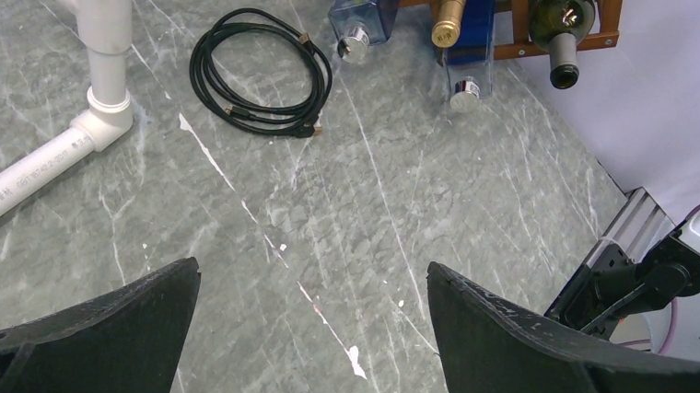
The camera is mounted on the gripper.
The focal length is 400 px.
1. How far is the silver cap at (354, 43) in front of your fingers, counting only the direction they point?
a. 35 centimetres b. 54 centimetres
a
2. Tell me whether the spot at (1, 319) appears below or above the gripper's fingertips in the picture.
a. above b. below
b
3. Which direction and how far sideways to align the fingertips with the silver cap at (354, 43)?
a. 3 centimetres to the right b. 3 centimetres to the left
a
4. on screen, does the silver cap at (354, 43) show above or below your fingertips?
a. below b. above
b
